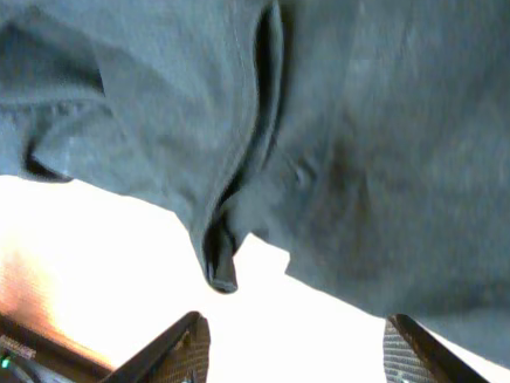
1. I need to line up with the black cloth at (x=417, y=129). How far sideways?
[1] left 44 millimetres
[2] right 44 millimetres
2
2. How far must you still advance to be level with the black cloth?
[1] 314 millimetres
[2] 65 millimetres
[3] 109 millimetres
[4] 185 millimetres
2
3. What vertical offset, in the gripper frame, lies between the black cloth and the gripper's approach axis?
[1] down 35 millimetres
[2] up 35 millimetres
2
